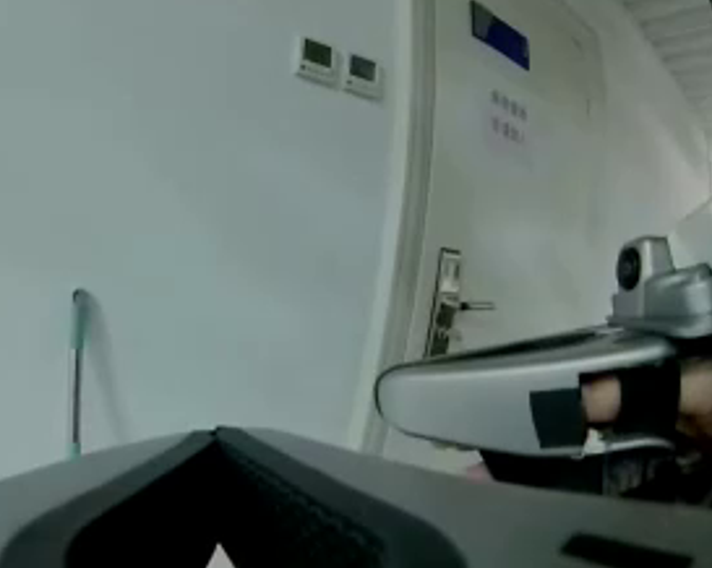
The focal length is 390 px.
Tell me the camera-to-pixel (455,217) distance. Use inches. 40.4
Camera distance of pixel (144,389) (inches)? 24.3
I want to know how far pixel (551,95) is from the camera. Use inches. 50.6
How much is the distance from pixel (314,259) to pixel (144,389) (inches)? 16.1
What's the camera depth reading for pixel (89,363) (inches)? 21.7
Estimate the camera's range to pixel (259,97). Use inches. 26.4
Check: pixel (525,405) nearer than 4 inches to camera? no
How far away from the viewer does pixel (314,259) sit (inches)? 31.1
